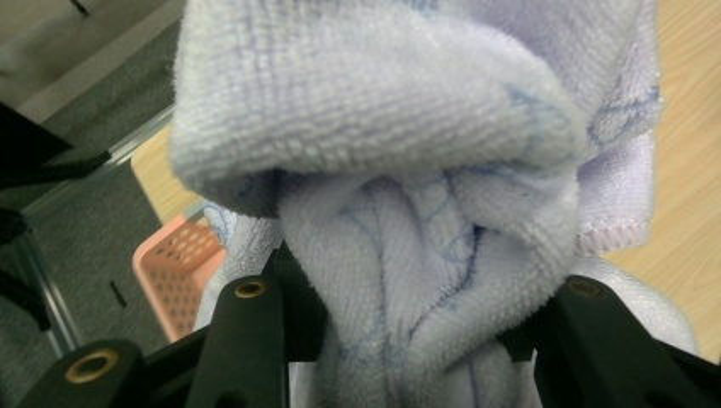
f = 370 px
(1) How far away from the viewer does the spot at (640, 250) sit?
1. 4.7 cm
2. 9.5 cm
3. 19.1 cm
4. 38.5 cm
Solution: 4.
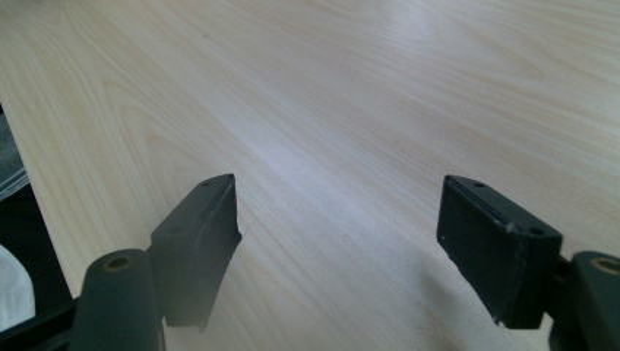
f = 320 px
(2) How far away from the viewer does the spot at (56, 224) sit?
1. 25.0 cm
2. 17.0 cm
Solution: 2.
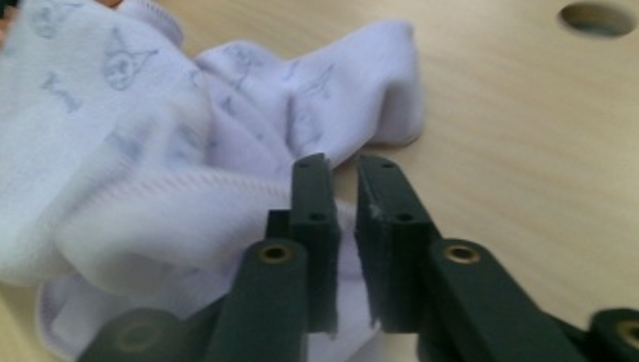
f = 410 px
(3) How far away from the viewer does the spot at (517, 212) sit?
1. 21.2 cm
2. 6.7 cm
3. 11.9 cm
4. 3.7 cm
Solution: 1.
